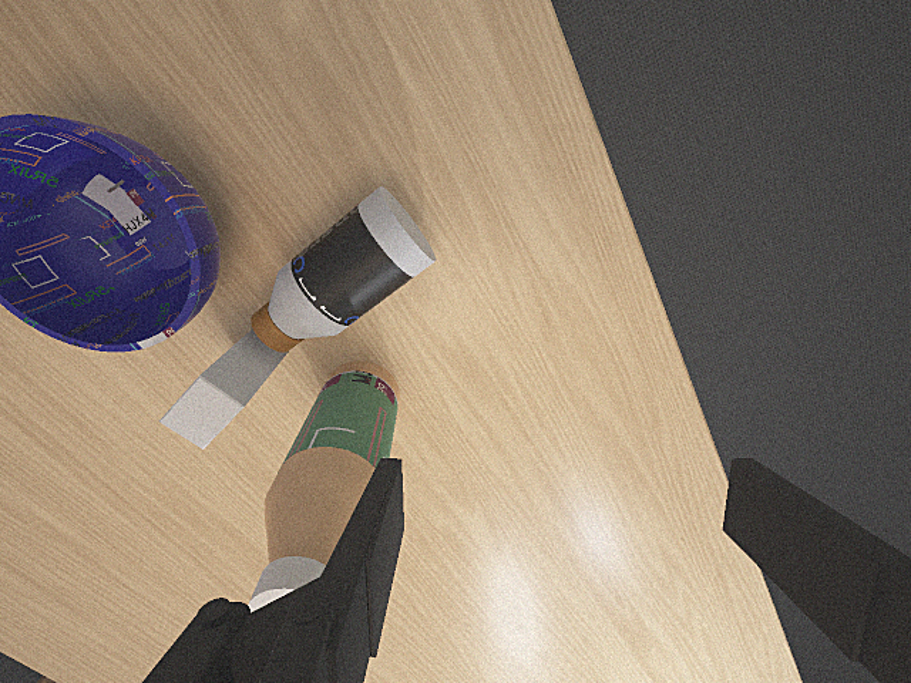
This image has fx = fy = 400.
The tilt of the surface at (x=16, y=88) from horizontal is 0 deg.
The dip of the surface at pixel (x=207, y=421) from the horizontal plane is 0 deg.
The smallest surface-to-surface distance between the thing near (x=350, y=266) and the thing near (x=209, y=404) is 5 mm.
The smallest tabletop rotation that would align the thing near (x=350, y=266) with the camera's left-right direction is 36 deg.
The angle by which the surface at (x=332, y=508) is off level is 65 deg.
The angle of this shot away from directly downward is 24 deg.
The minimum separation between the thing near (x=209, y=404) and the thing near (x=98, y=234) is 24 mm.
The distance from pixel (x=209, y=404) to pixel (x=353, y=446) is 73 mm.
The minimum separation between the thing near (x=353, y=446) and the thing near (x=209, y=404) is 32 mm.
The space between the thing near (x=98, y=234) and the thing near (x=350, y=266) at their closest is 23 mm.
